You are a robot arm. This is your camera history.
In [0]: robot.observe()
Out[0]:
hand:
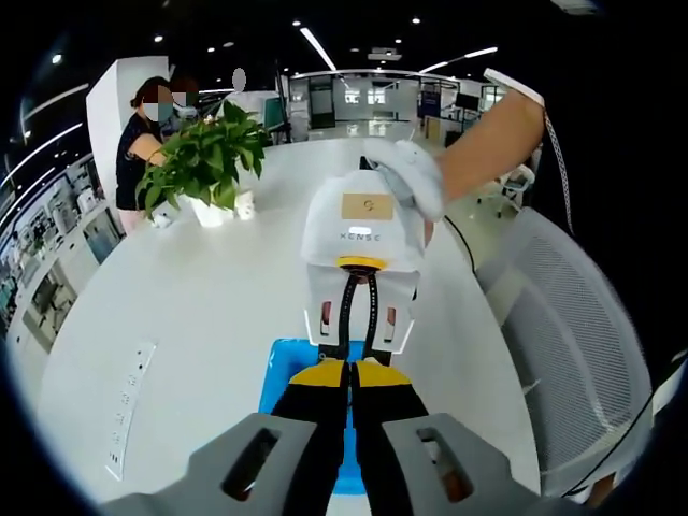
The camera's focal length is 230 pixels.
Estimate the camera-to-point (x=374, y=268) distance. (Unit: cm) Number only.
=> 11.7
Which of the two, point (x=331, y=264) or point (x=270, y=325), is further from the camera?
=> point (x=270, y=325)
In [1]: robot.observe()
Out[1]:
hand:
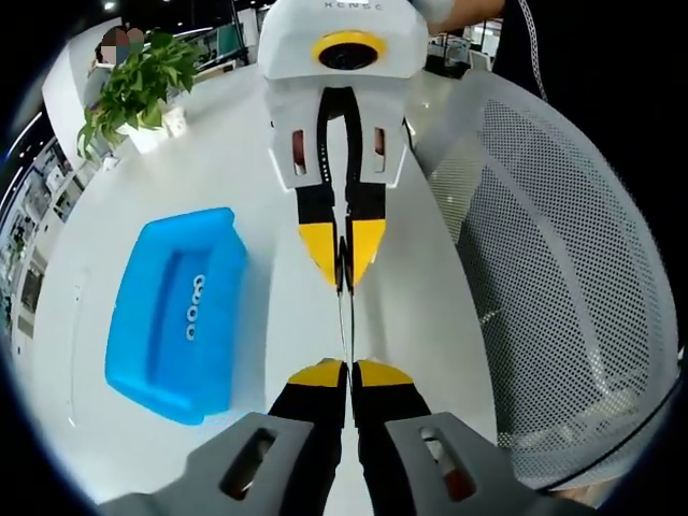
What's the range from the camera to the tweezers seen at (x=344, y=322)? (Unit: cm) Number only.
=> 17.1
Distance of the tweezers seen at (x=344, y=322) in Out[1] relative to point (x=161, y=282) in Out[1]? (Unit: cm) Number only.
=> 19.8
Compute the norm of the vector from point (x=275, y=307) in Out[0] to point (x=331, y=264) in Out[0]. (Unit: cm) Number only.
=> 25.6
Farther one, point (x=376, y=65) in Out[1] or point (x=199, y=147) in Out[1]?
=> point (x=199, y=147) in Out[1]
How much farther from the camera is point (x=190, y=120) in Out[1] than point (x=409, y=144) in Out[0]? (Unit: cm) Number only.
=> 35.2
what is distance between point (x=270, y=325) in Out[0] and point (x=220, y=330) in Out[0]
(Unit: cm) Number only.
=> 8.6
